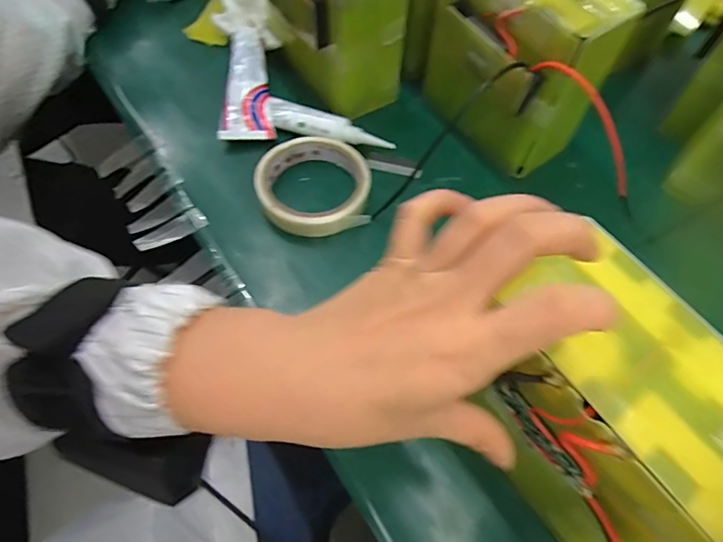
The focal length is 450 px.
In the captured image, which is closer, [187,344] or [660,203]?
[187,344]

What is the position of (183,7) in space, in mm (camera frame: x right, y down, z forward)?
(-186, -278, 485)

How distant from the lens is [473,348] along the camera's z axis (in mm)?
152

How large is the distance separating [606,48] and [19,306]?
382mm

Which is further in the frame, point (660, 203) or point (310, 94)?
point (310, 94)

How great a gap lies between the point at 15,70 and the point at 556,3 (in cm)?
43.0

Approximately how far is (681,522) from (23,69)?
0.538 m

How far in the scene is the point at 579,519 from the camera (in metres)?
0.240

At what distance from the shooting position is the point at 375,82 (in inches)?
16.21

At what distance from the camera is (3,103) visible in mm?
395

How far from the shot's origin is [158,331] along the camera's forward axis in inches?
6.50

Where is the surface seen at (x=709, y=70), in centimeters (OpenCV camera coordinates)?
(30.6, -17.6, 37.3)

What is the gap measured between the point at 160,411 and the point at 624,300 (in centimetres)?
19.3

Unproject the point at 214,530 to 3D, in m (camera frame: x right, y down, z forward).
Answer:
(-0.132, 0.235, 0.414)

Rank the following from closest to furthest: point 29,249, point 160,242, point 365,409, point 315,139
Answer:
point 365,409
point 29,249
point 160,242
point 315,139

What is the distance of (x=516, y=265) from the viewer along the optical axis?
0.155m

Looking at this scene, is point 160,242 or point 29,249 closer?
point 29,249

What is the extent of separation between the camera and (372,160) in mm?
406

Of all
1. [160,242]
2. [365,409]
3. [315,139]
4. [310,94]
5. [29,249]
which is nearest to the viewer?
[365,409]

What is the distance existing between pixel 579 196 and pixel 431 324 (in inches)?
12.76

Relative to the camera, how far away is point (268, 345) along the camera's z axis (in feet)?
0.574

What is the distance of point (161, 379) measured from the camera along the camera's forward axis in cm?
16.0

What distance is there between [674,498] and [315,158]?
35.5 cm
